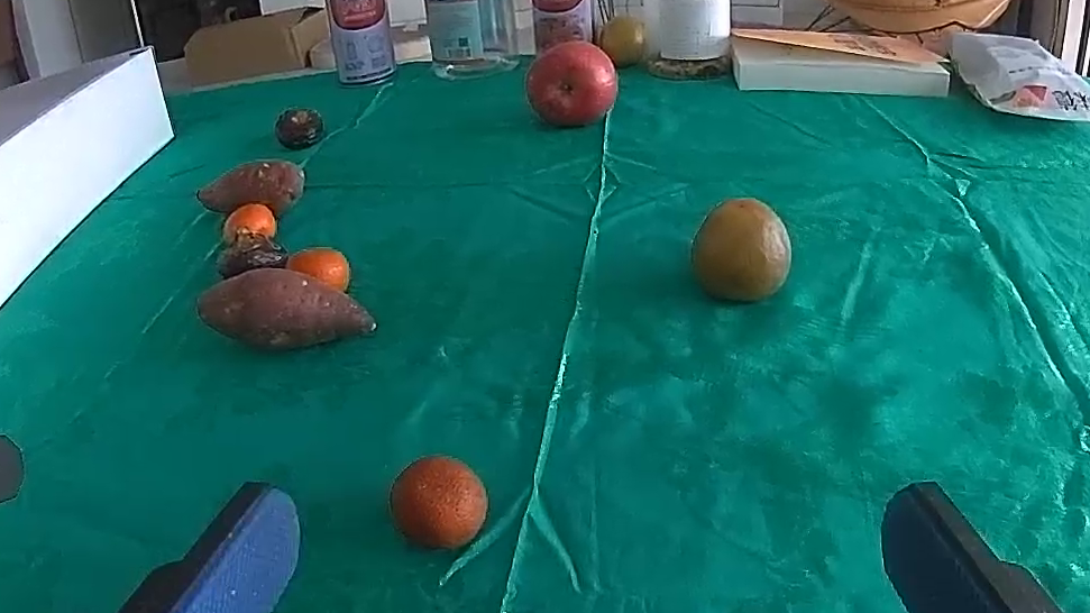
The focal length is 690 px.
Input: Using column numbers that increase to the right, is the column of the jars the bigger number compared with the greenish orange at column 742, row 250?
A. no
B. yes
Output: A. no
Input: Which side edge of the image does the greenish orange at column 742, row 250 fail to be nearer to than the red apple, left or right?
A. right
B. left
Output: B. left
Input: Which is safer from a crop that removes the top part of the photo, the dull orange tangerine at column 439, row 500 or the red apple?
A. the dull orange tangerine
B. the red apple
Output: A. the dull orange tangerine
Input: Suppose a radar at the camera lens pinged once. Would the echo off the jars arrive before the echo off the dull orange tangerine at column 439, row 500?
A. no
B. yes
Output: A. no
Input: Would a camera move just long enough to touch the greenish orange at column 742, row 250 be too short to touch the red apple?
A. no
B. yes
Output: B. yes
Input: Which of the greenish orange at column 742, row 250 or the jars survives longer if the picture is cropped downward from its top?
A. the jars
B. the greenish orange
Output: B. the greenish orange
